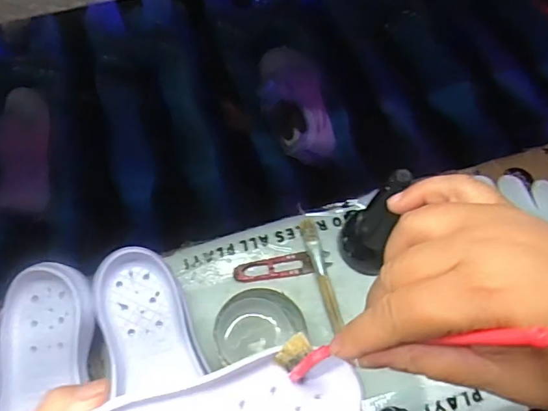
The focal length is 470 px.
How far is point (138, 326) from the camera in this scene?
41.4 cm

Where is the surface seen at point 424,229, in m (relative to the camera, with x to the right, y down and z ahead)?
(0.069, 0.011, 0.218)

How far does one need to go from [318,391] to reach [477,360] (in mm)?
132

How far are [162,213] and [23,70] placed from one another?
34.2 centimetres

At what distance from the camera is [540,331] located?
0.16 metres

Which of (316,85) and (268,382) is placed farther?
(316,85)

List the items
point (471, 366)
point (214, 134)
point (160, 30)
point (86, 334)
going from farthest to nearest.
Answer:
1. point (160, 30)
2. point (214, 134)
3. point (86, 334)
4. point (471, 366)

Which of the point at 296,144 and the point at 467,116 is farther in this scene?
the point at 467,116

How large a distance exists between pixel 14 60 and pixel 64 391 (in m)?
0.64

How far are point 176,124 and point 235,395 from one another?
0.48 meters

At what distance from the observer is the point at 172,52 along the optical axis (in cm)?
75.3

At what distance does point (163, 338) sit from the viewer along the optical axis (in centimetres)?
41.7

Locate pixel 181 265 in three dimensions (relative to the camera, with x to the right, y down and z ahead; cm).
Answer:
(-9.9, 6.4, 49.7)

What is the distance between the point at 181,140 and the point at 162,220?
0.455 ft

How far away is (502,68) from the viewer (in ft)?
2.57

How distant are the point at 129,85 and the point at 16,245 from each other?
293mm

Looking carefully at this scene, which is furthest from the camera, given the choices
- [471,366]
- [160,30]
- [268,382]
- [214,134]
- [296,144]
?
[160,30]

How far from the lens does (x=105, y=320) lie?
0.40 meters

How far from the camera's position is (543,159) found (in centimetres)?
58.7

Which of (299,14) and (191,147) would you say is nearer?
(191,147)

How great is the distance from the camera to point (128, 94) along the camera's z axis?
2.292 feet

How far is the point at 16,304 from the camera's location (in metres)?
0.41

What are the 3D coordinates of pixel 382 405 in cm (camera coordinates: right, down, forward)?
(10.0, 18.4, 43.4)
